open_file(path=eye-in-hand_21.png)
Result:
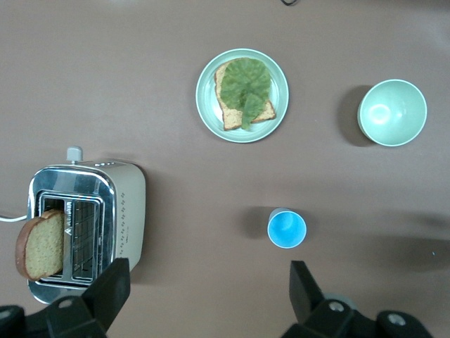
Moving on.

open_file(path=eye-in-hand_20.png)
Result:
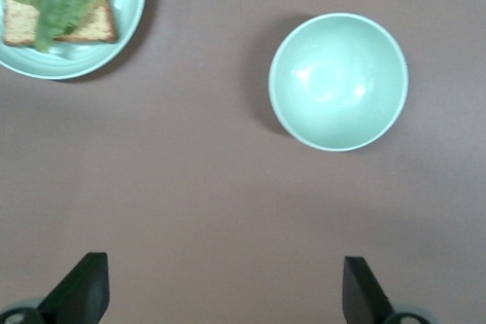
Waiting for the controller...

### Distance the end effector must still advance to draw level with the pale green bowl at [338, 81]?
about 279 millimeters

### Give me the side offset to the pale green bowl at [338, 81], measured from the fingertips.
right: 104 millimeters

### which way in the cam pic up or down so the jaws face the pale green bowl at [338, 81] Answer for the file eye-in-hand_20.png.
up

